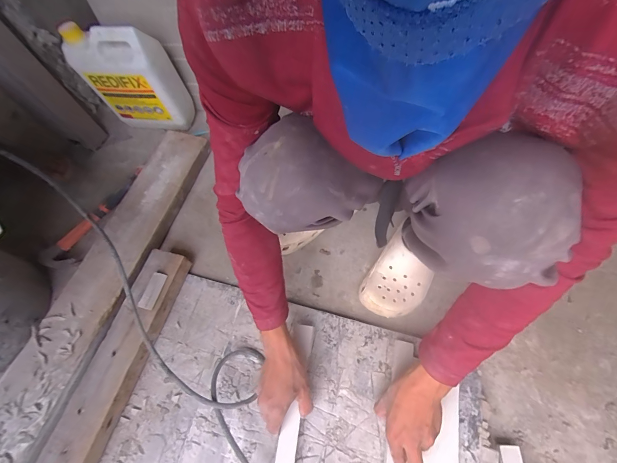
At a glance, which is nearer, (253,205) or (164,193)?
(253,205)

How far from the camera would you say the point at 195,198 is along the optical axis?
74.9 centimetres

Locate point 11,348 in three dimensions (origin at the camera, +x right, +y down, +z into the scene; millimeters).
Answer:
(-584, 229, 566)

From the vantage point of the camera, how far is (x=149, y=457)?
0.490 metres

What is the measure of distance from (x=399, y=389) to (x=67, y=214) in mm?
934

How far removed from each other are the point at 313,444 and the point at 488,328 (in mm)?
341

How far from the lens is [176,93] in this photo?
765 mm

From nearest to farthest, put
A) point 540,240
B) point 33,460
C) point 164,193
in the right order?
point 540,240 → point 33,460 → point 164,193

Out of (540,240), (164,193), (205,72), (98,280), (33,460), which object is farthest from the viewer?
(164,193)

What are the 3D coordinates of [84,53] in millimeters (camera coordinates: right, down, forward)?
(-510, -406, 657)

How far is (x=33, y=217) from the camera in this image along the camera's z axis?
70.5cm

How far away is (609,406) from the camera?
0.478 metres

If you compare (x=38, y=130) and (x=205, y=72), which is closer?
(x=205, y=72)

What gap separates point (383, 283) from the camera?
0.550 m

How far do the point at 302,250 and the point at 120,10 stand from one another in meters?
0.657

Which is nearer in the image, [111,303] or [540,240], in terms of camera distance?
[540,240]

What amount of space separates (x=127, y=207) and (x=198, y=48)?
0.546 metres

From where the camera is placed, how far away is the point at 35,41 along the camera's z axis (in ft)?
2.172

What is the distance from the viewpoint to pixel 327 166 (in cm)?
25.3

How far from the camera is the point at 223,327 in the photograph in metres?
0.584

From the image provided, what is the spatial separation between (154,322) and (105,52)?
62.4 cm

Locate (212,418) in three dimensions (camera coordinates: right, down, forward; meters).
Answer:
(-0.169, 0.330, 0.509)

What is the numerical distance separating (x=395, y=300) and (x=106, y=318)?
560 mm
